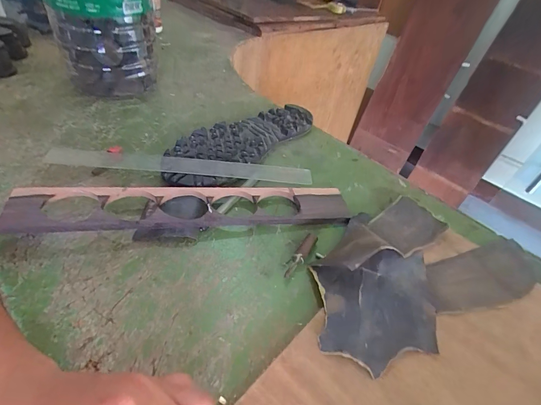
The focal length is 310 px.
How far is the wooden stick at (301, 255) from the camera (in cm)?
31.2
